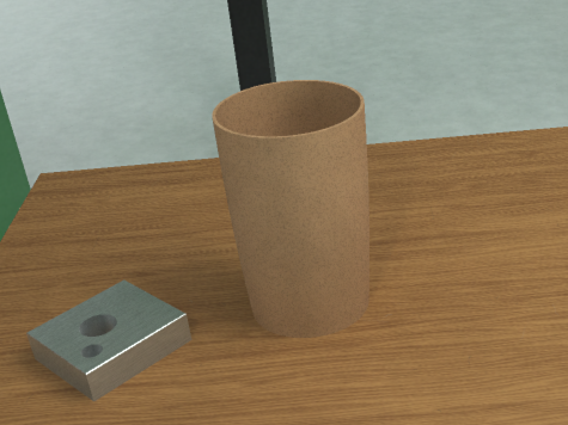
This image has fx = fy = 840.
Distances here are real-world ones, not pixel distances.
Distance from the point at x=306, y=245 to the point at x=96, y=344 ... 19 centimeters
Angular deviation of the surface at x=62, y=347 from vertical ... 89 degrees
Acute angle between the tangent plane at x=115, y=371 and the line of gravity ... 0 degrees
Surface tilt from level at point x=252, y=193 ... 89 degrees
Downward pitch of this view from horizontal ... 28 degrees
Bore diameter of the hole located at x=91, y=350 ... 2 centimeters
